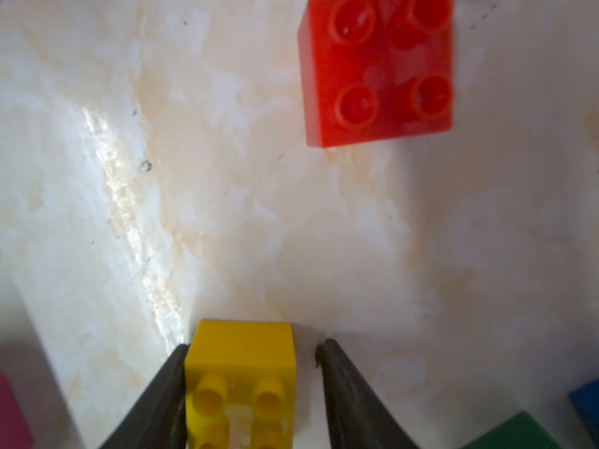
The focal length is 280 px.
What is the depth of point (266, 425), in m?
0.084
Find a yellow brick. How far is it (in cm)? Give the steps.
Location: (240, 363)
Edge pixels: (186, 388), (295, 388)
Span in the image = 295 - 186 = 109 px
Real span: about 3.2 cm
Depth = focal length * real span / span in the image = 280 * 3.2 / 109 = 8.2 cm
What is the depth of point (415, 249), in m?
0.091
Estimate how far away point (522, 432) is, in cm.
9.6
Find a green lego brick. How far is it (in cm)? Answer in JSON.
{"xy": [519, 437], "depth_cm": 9.6}
